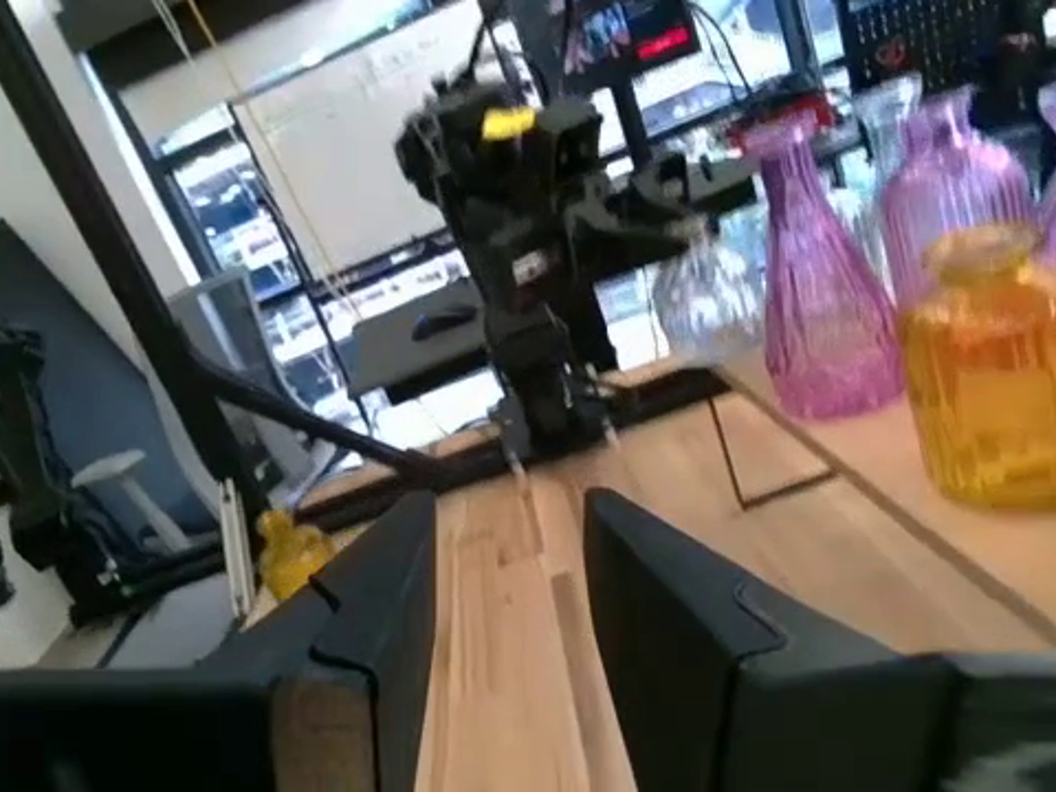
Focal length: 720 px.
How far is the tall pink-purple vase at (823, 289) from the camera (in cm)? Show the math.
True span ≈ 14.7 cm
Opposite edges: (801, 122), (840, 417)
Span in the image = √((840 − 801)² + (417 − 122)²) = 298 px
Depth = focal length × true span / span in the image = 720 × 14.7 / 298 = 35.5 cm
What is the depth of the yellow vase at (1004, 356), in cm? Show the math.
True span ≈ 10.2 cm
Opposite edges: (997, 226), (1014, 507)
Span in the image = √((1014 − 997)² + (507 − 226)²) = 282 px
Depth = focal length × true span / span in the image = 720 × 10.2 / 282 = 26.0 cm
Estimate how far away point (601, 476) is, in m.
0.719
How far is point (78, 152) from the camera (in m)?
0.704
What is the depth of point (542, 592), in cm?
58.0
